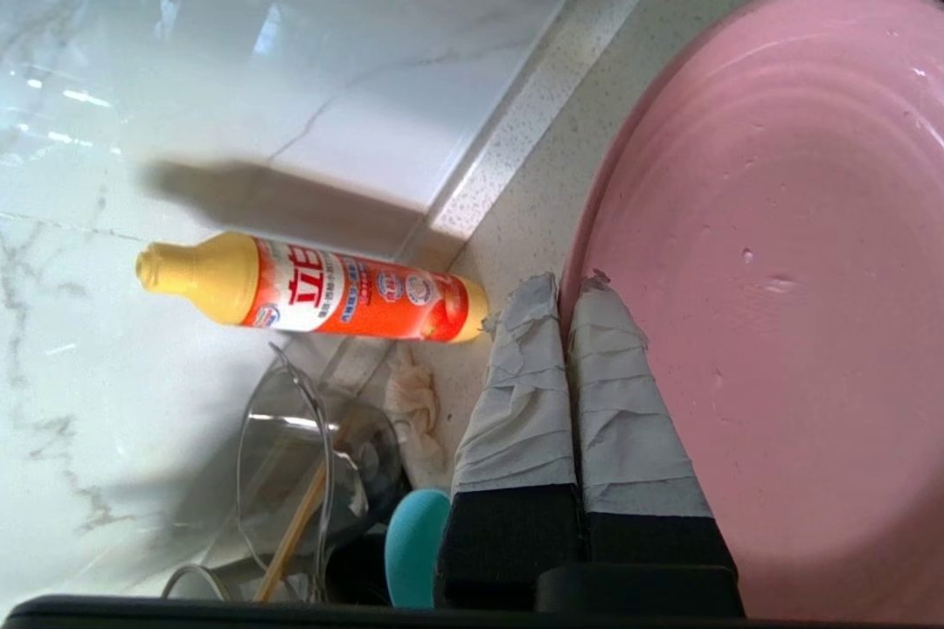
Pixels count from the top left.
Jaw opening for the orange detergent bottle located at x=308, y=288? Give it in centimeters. 5.5 cm.
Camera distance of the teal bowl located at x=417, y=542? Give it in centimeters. 44.3 cm.
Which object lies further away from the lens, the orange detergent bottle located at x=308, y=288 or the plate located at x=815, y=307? The orange detergent bottle.
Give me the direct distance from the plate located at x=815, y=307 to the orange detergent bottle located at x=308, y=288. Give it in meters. 0.284 m.
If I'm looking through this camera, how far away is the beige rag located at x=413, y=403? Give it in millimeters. 495 mm.
